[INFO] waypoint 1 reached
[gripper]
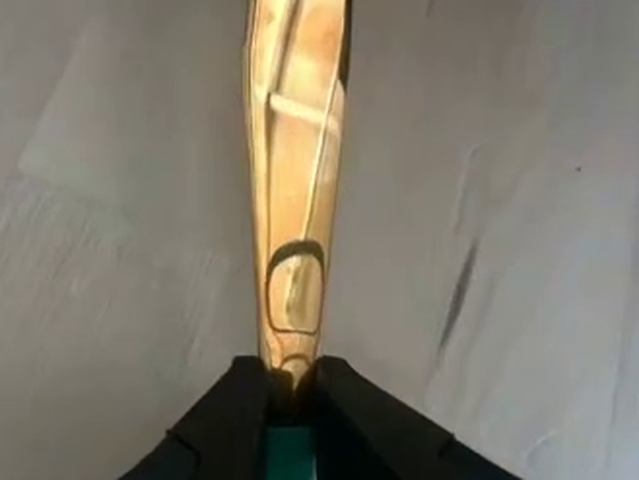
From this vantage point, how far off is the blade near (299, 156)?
Seen from the camera, the blade near (299, 156) lies at a depth of 10.5 cm.

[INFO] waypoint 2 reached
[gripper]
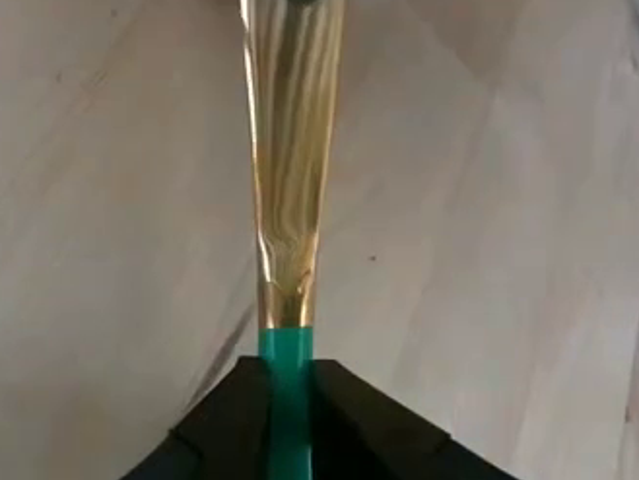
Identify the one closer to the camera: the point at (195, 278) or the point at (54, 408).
Between the point at (54, 408) and the point at (195, 278), the nearer to the camera turns out to be the point at (54, 408).

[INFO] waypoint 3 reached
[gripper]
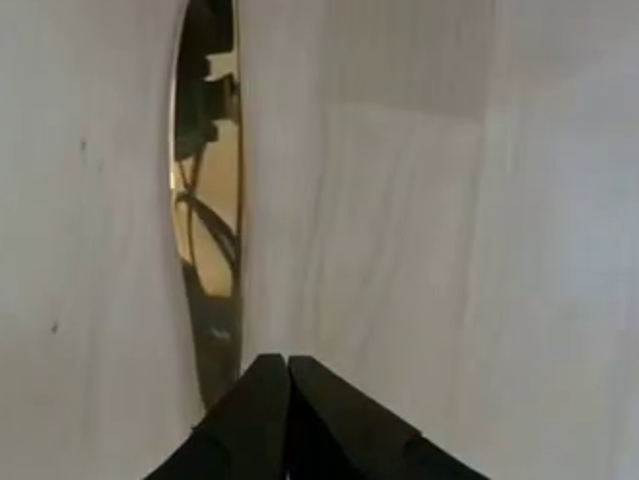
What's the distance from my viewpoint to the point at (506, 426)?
The depth at the point at (506, 426) is 17.0 cm.

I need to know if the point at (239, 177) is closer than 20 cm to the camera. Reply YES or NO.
YES

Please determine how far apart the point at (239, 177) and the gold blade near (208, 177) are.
From the point at (239, 177) to the gold blade near (208, 177) it is 0.8 cm.

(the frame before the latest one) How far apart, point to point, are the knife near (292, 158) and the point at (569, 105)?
The 3D distance between the knife near (292, 158) and the point at (569, 105) comes to 15.7 cm.

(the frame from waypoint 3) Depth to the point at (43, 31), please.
The point at (43, 31) has a depth from the camera of 14.9 cm.

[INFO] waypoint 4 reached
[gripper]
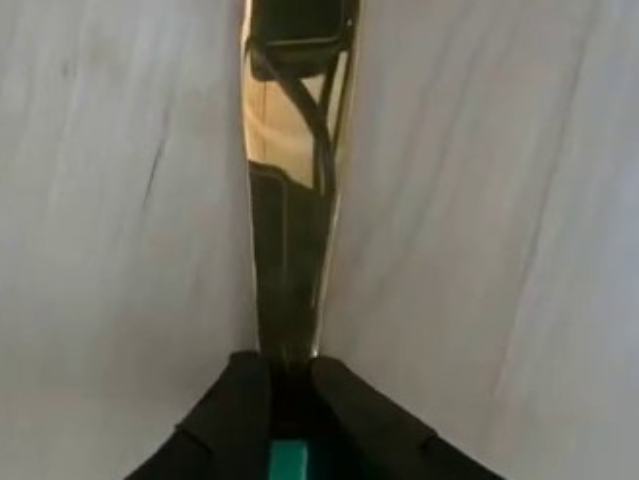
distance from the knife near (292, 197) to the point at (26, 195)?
A straight line from the knife near (292, 197) to the point at (26, 195) would be 3.5 cm long.

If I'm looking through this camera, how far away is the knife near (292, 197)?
The range from the camera to the knife near (292, 197) is 8.6 cm.

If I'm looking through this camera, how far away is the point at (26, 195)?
Looking through the camera, the point at (26, 195) is about 7.5 cm away.

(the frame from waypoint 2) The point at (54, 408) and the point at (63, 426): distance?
Between the point at (54, 408) and the point at (63, 426), the distance is 0.3 cm.

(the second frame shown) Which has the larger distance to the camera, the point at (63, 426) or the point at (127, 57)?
Between the point at (127, 57) and the point at (63, 426), the one that lies farther from the camera is the point at (127, 57).

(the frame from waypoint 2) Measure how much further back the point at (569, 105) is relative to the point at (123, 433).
The depth of the point at (569, 105) exceeds that of the point at (123, 433) by 13.5 cm.

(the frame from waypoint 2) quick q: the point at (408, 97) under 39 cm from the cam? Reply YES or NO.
YES

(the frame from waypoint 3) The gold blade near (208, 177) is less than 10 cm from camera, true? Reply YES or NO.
NO

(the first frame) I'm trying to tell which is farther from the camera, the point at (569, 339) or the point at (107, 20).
Of the point at (569, 339) and the point at (107, 20), the one farther from the camera is the point at (569, 339).

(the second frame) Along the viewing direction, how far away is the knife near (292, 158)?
Seen from the camera, the knife near (292, 158) lies at a depth of 11.0 cm.

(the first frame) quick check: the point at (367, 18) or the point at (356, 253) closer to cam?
Of the point at (367, 18) and the point at (356, 253), the shallower in depth is the point at (356, 253).

